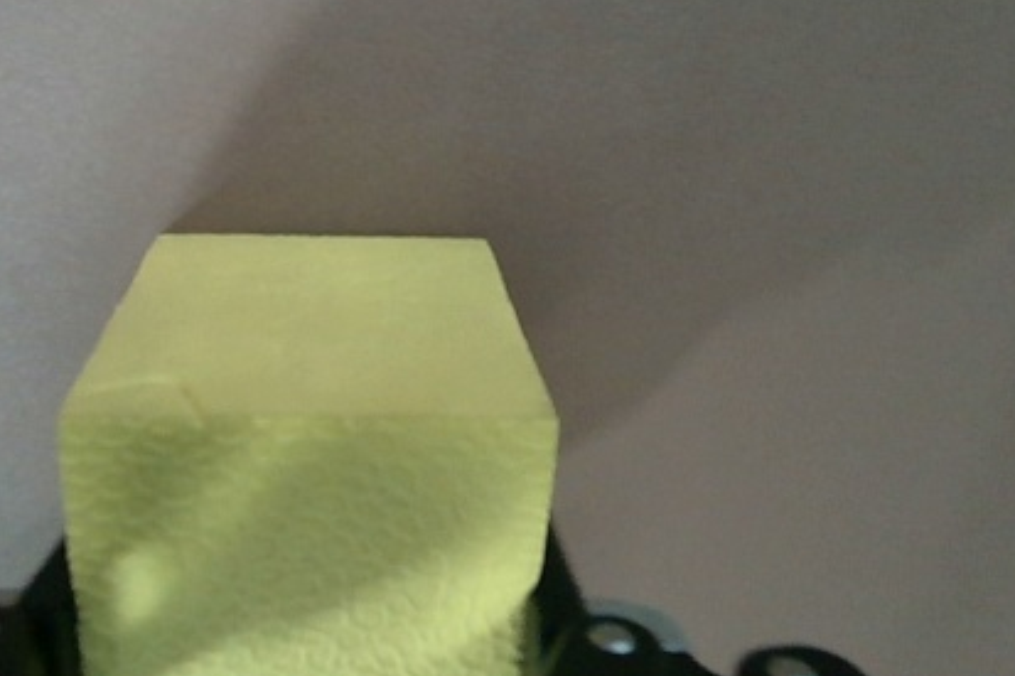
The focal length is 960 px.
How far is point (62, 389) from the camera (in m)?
0.178
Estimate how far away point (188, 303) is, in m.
0.143
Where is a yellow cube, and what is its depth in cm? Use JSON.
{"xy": [310, 436], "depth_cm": 11.6}
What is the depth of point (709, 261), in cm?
17.8
